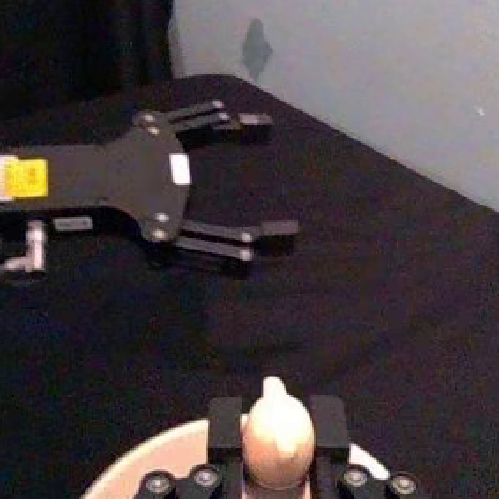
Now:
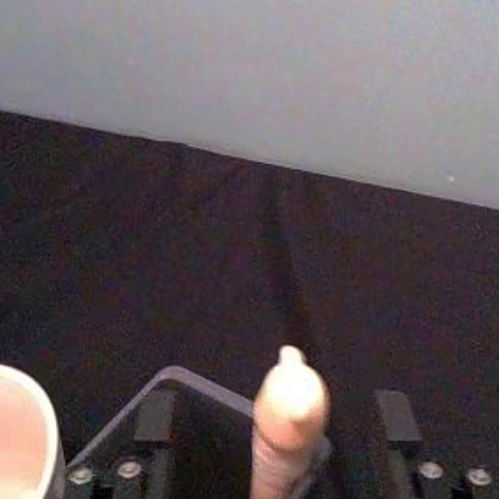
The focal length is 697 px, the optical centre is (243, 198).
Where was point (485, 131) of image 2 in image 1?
out of view
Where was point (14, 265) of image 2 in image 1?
[308, 291]
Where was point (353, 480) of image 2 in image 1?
out of view
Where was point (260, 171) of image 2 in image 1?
out of view
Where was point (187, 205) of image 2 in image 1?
out of view
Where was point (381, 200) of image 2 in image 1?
out of view
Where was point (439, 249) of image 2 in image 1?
out of view
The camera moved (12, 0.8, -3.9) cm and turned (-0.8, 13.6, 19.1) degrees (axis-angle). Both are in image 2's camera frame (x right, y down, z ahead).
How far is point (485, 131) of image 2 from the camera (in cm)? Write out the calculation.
Match in image 1: out of view, so can't triangulate
Estimated depth ≈ 42.5 cm
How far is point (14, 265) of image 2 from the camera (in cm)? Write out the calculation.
Match in image 1: (308, 291)
Lens distortion: small
Corrected for the turn = (308, 291) rotated by (0.8, -13.6, -19.1) degrees = (170, 282)
Shift in x = 170 - 14 = 156 px
Pixels from centre = 170 - 243 = -73 px
Depth = (focal length · move right - pixels from centre · move ahead) / shift = (697 · 12 - (-73) · (-3.9)) / 156 = (8364 - 284.7) / 156 = 8079.3 / 156 = 51.8 cm
